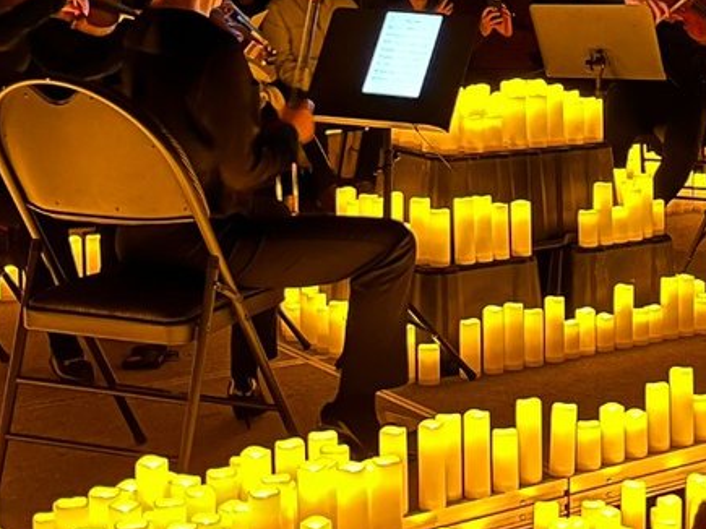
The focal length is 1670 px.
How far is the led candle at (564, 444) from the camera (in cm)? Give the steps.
Opposite edges: (564, 403), (561, 477)
True size ≈ 16.2 cm
Apparent size = √((564 - 561)² + (477 - 403)²) = 74 px
Depth = focal length × true size / apparent size = 1670 × 16.2 / 74 = 365.6 cm
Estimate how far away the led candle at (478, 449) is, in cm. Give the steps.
Opposite edges: (476, 409), (477, 499)
True size ≈ 18.8 cm
Apparent size = √((477 - 476)² + (499 - 409)²) = 90 px
Depth = focal length × true size / apparent size = 1670 × 18.8 / 90 = 348.8 cm
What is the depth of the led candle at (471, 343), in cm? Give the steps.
Opposite edges: (473, 317), (473, 376)
True size ≈ 16.4 cm
Apparent size = 376 - 317 = 59 px
Depth = focal length × true size / apparent size = 1670 × 16.4 / 59 = 464.2 cm
